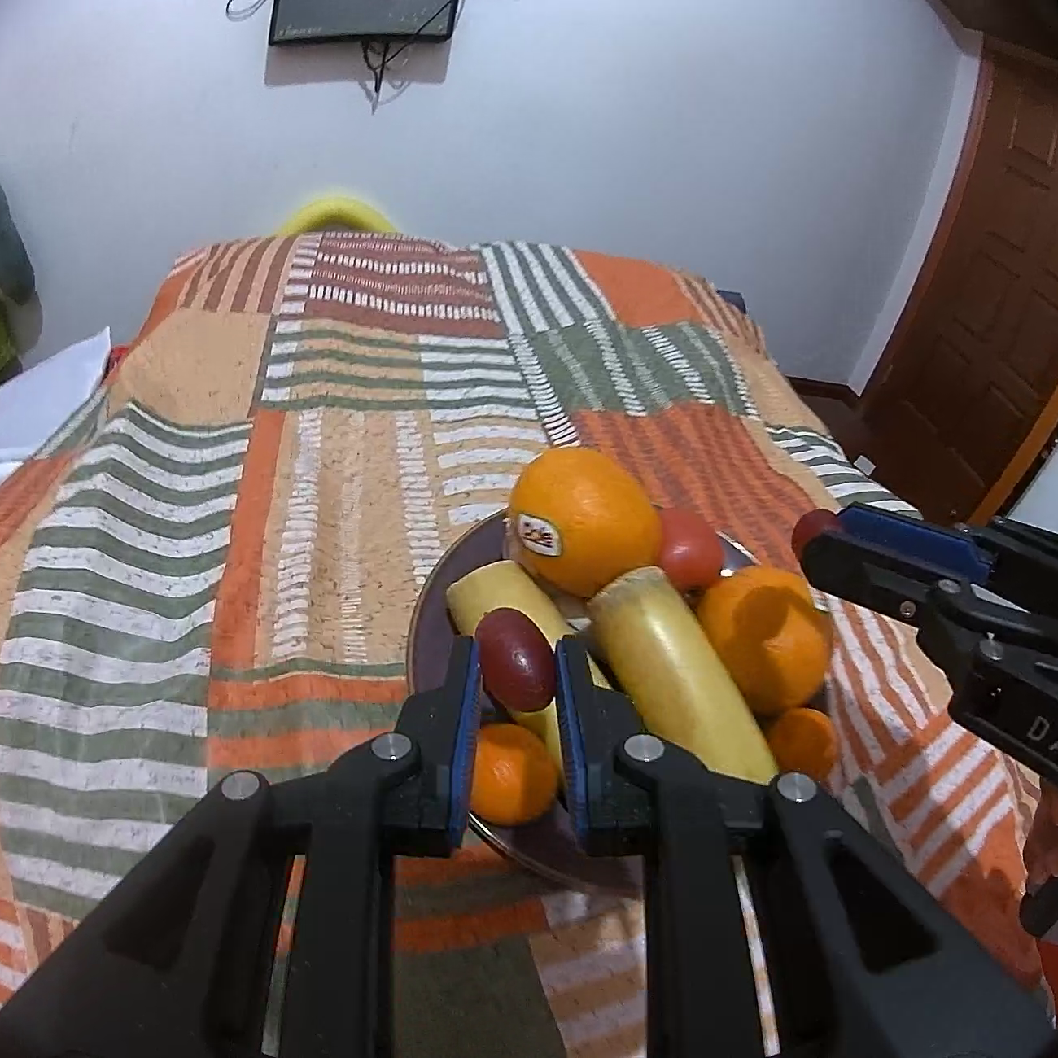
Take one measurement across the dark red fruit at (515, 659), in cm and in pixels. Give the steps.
True size ≈ 2.7 cm
Edges: (505, 609), (527, 712)
Size in the image = sqrt((527 - 505)^2 + (712 - 609)^2) = 105 px
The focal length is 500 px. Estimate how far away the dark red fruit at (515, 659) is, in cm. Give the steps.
Distance = focal length * true size / size in the image = 500 * 2.7 / 105 = 12.9 cm
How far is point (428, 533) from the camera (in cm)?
25.4
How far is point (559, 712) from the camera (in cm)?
9.8
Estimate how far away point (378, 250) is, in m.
0.44
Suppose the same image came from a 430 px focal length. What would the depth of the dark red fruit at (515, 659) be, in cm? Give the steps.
Distance = focal length * true size / size in the image = 430 * 2.7 / 105 = 11.1 cm
